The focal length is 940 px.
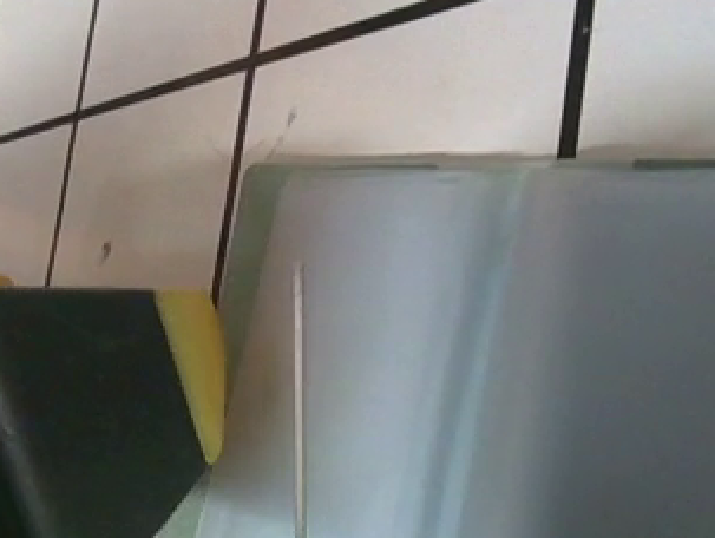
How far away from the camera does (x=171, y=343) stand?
0.542 ft

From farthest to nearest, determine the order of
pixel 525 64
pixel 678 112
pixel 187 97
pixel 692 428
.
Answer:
pixel 187 97 → pixel 525 64 → pixel 678 112 → pixel 692 428

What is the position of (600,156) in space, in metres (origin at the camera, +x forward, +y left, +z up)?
(0.162, -0.040, 0.019)

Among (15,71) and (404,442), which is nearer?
(404,442)

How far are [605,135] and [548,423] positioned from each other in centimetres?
5.0

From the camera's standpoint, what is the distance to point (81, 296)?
15.1cm

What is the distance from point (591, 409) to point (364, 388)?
0.05 metres

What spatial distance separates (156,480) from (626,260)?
8.7 cm

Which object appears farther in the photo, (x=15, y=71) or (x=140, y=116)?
(x=15, y=71)

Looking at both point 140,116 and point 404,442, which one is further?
point 140,116

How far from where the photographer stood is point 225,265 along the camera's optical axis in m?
0.23

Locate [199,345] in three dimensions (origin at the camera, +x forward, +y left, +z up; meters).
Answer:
(0.171, 0.029, -0.014)

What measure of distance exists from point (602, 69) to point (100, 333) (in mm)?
97

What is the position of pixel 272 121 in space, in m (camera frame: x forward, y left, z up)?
(0.233, 0.021, 0.036)

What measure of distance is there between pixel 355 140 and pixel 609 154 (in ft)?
0.21

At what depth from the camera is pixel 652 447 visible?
0.14m

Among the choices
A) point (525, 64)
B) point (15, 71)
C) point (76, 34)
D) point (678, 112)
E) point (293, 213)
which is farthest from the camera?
point (15, 71)

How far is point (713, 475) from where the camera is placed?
5.08 inches

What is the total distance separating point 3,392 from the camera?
5.49 inches

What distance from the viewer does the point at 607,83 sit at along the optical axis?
0.540 feet

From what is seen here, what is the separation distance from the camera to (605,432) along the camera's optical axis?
142mm

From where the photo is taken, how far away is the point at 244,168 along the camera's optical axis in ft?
0.78

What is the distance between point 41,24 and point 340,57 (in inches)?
7.36
